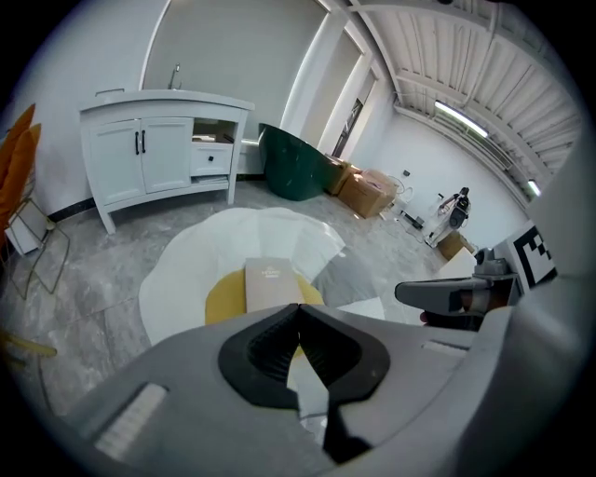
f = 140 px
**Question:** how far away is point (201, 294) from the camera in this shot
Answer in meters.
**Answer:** 0.37 metres

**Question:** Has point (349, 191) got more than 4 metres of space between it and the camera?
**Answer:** no

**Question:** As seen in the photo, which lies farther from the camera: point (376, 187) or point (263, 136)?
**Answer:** point (376, 187)

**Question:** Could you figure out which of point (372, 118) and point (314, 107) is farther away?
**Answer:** point (372, 118)

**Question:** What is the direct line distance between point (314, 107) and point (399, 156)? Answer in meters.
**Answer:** 2.72 metres

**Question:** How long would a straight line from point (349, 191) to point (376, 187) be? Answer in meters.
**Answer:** 0.38 metres

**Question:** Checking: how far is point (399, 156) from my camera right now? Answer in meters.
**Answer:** 2.82 metres

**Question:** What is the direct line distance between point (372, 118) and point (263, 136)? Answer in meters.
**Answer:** 2.66 metres

